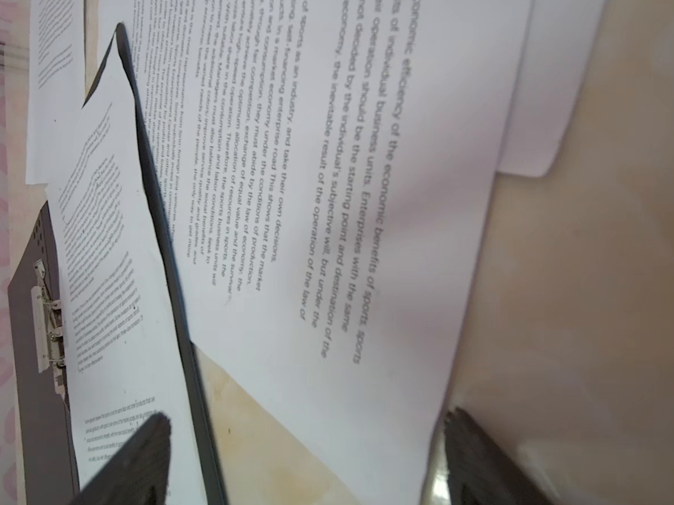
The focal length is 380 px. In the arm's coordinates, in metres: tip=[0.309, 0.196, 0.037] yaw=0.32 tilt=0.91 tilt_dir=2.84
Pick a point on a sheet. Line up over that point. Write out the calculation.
Sheet: pixel (58, 85)
Spot straight below the gripper: (370, 397)
Gap right in the image ≈ -0.363 m
Gap up in the image ≈ 0.173 m
Image right, in the arm's axes = (cos(yaw), sin(yaw)) = (cos(0.32), sin(0.32)) = (0.949, 0.315)
Image up, in the arm's axes = (-sin(yaw), cos(yaw)) = (-0.315, 0.949)
Move = gap right * image right + gap up * image up = -0.363 * (0.949, 0.315) + 0.173 * (-0.315, 0.949) = (-0.399, 0.050) m
Goal = tip + move = (0.309, 0.196) + (-0.399, 0.050) = (-0.090, 0.246) m
Distance to move = sqrt((-0.399)^2 + 0.050^2) = 0.402 m
Lined up already (within 0.02 m)? 0.402 >= 0.02, so no
